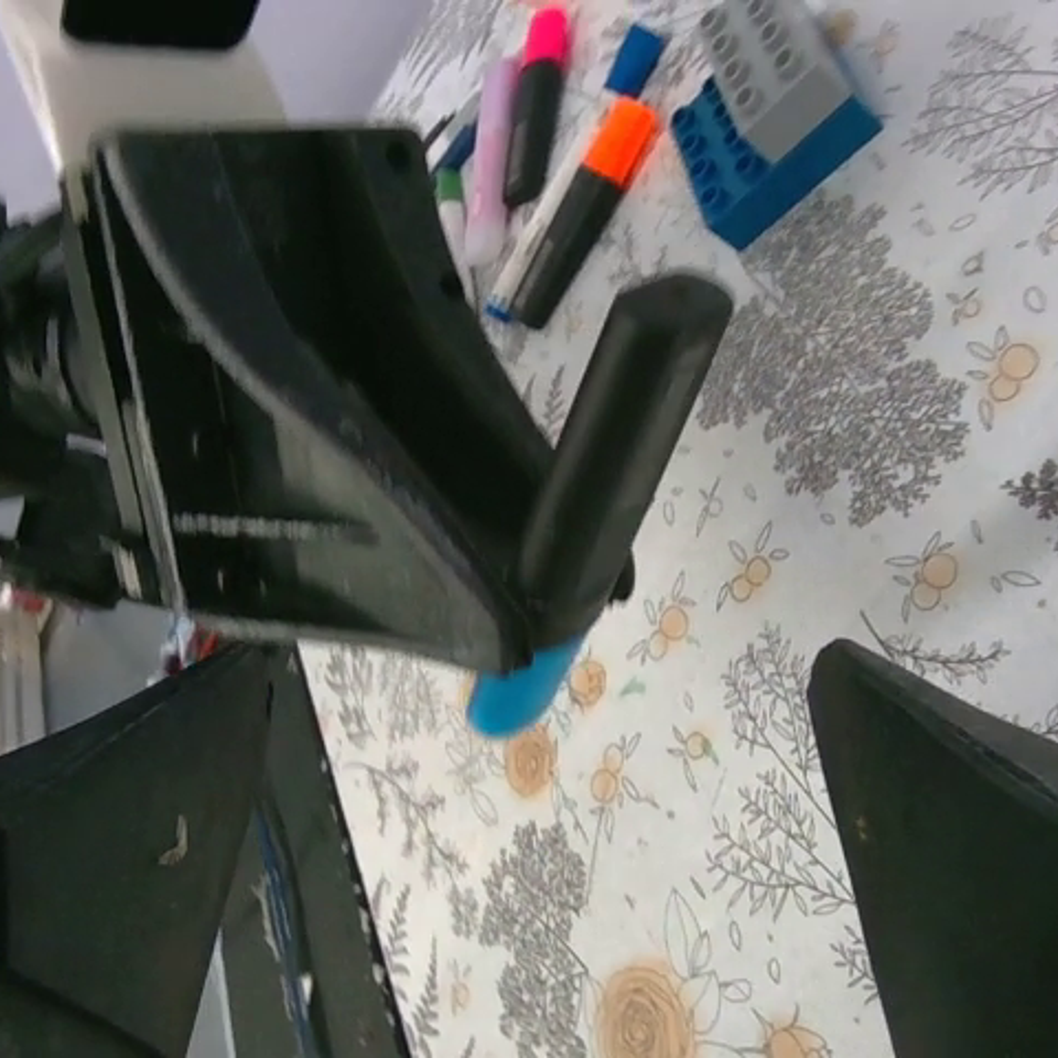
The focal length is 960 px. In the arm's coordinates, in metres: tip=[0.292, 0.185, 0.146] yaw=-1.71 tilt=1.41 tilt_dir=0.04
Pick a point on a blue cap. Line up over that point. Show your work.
Blue cap: pixel (635, 60)
Where the gripper would land: (977, 779)
Gap right in the picture ≈ -0.079 m
Gap up in the picture ≈ 0.325 m
Picture right, in the arm's axes = (cos(yaw), sin(yaw)) = (cos(-1.71), sin(-1.71)) = (-0.139, -0.990)
Picture up, in the arm's axes = (-sin(yaw), cos(yaw)) = (0.990, -0.139)
Move = gap right · picture right + gap up · picture up = -0.079 · (-0.139, -0.990) + 0.325 · (0.990, -0.139) = (0.333, 0.033) m
New position = tip + move = (0.292, 0.185) + (0.333, 0.033) = (0.625, 0.218) m
Length of the move = √(0.333² + 0.033²) = 0.335 m
Lined up to begin with (within 0.02 m)? 0.335 ≥ 0.02, so no
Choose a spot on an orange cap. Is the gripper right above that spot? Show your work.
Orange cap: pixel (629, 126)
Where the gripper would land: (977, 779)
Gap right in the picture ≈ -0.085 m
Gap up in the picture ≈ 0.288 m
Picture right, in the arm's axes = (cos(yaw), sin(yaw)) = (cos(-1.71), sin(-1.71)) = (-0.139, -0.990)
Picture up, in the arm's axes = (-sin(yaw), cos(yaw)) = (0.990, -0.139)
Move = gap right · picture right + gap up · picture up = -0.085 · (-0.139, -0.990) + 0.288 · (0.990, -0.139) = (0.297, 0.044) m
New position = tip + move = (0.292, 0.185) + (0.297, 0.044) = (0.589, 0.229) m
Length of the move = √(0.297² + 0.044²) = 0.300 m
Lined up (within 0.02 m)? 0.300 ≥ 0.02, so no
